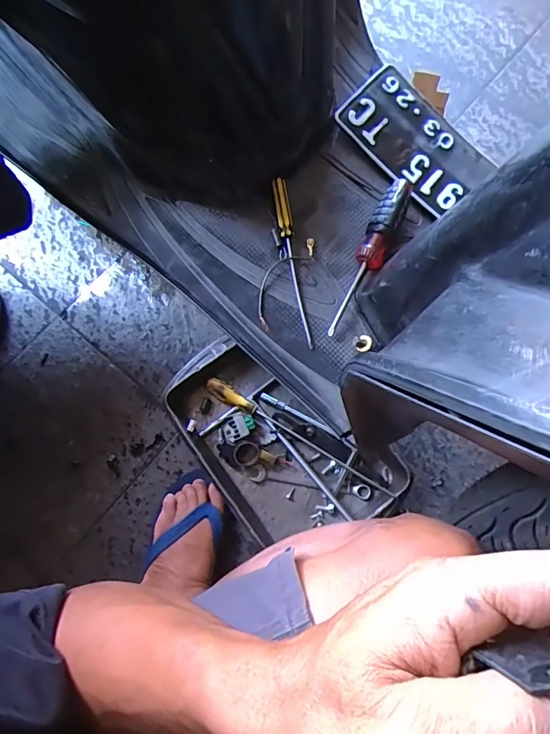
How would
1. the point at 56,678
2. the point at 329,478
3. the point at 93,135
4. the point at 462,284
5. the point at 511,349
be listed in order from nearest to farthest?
the point at 511,349, the point at 56,678, the point at 462,284, the point at 93,135, the point at 329,478

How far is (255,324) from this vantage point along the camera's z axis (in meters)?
0.458

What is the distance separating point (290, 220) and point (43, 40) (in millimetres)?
259

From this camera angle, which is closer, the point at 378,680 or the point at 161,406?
the point at 378,680

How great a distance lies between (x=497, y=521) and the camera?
0.376m

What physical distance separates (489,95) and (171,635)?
107.9cm

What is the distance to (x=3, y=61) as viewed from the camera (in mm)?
394

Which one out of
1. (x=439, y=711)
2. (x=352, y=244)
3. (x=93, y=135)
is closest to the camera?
(x=439, y=711)

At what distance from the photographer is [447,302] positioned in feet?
0.956

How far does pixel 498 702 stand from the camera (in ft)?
0.420

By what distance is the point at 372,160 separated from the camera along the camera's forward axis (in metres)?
0.510

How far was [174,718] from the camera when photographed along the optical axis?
20.8 cm

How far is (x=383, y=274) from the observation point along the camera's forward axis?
0.451m

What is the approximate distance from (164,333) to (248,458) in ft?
0.857

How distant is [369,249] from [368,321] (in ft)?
0.253

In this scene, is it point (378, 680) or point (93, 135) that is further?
point (93, 135)

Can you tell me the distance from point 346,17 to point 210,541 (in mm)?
677

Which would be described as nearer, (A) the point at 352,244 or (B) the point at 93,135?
(B) the point at 93,135

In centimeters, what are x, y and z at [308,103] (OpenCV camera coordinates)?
(3.4, -26.1, 43.1)

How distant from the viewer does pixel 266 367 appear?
463mm

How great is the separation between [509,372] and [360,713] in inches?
6.07

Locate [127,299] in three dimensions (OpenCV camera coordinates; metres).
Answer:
(-0.261, -0.119, 0.768)

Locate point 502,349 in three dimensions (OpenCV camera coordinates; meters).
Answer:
(0.117, -0.009, 0.225)
